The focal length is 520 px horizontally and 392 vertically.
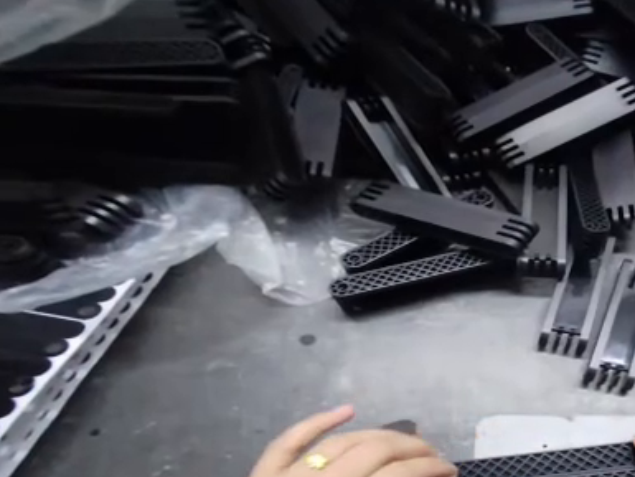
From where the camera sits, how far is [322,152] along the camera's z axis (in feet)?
1.47

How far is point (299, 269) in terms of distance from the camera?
1.426ft

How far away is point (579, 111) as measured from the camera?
0.41 m

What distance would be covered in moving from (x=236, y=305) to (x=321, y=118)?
0.647 feet

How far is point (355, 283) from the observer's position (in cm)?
37.7

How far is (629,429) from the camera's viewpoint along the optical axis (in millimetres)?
267

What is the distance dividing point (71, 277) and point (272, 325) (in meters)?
0.11

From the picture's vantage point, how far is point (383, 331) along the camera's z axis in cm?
37.8

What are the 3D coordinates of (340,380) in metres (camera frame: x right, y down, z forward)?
(0.009, 0.122, 0.358)

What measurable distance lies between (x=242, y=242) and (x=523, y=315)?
8.54 inches

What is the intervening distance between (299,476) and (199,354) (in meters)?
0.19

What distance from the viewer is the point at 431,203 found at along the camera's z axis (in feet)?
1.26

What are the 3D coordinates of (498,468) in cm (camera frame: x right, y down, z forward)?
(8.6, 15.9, 24.9)

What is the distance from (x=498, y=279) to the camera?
38.8cm

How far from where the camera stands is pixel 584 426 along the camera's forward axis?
28.0 cm

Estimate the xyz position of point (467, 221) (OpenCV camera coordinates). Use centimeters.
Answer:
(9.5, -1.9, 35.9)
